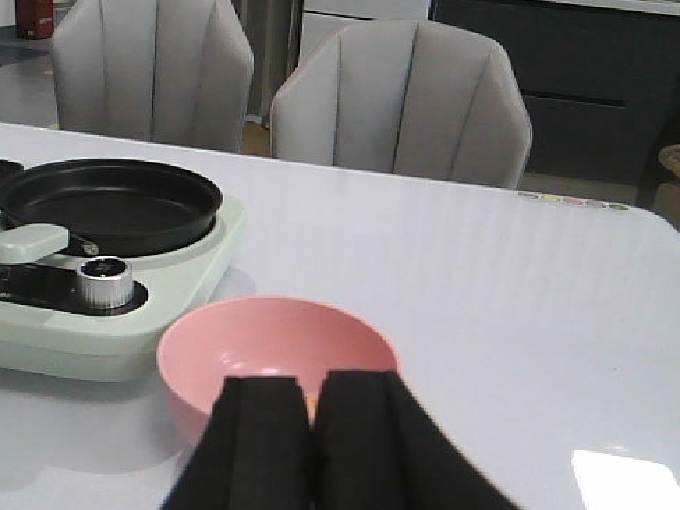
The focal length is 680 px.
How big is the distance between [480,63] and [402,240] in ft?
2.26

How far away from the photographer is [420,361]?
498 mm

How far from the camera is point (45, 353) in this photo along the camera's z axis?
0.38 m

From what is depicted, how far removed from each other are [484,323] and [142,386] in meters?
0.28

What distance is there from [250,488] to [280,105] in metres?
1.21

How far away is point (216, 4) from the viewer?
1701 mm

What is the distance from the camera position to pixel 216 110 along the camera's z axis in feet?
5.61

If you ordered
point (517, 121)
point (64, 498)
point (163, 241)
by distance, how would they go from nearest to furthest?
point (64, 498)
point (163, 241)
point (517, 121)

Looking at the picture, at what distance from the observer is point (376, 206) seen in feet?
2.59

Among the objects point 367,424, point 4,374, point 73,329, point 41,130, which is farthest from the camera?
point 41,130

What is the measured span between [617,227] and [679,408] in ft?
1.20

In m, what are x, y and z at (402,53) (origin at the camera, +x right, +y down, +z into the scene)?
(0.119, -0.389, 1.329)

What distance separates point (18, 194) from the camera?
510mm

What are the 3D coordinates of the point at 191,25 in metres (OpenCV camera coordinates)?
(-0.373, -0.576, 1.697)

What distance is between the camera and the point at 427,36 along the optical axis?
132.5cm

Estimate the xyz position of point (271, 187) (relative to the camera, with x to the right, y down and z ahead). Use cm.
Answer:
(-8.2, -8.0, 80.5)

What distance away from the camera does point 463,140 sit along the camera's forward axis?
4.220 feet

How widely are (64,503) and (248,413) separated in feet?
0.92

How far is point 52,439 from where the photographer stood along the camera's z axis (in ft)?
1.23

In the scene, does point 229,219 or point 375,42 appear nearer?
point 229,219

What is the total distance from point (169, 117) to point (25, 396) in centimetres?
145.3

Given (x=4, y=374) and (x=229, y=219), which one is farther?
(x=229, y=219)

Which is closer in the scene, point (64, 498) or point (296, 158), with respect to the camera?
point (64, 498)
